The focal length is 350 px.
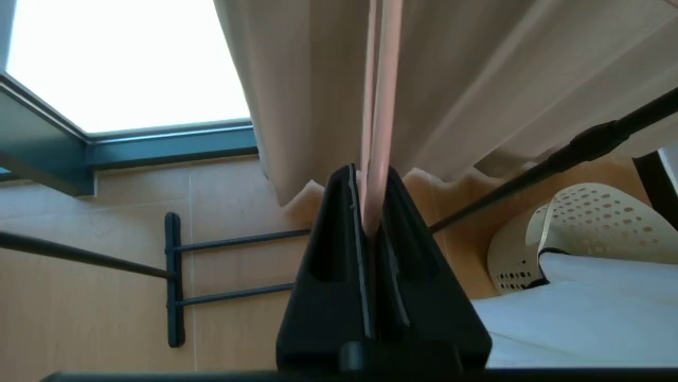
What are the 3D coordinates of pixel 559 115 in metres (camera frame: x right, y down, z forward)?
(0.536, -0.183, 0.819)

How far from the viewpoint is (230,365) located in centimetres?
98.4

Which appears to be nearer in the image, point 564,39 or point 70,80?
point 564,39

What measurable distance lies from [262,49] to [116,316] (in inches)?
36.69

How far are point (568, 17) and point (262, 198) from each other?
0.924 metres

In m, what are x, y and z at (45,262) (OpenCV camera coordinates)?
(-0.889, 0.217, 1.044)

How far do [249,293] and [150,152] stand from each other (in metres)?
0.567

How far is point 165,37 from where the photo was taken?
794 mm

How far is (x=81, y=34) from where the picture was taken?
751 millimetres

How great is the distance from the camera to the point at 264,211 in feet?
3.751

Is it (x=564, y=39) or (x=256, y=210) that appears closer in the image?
(x=564, y=39)

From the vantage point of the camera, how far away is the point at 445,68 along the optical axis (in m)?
0.595

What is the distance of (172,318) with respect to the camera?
3.218 ft

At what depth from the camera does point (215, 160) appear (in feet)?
3.924

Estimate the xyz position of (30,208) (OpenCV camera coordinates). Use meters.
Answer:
(-0.981, 0.054, 1.096)

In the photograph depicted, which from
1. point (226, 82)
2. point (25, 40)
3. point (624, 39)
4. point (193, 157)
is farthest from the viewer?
point (193, 157)

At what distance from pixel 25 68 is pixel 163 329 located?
2.483ft

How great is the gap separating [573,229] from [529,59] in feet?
2.068

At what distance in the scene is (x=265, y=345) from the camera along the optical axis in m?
1.005

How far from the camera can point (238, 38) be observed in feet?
1.541

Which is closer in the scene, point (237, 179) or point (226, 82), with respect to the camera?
point (226, 82)

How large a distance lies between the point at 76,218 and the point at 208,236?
42.5 centimetres

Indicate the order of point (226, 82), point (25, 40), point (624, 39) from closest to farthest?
point (624, 39), point (25, 40), point (226, 82)
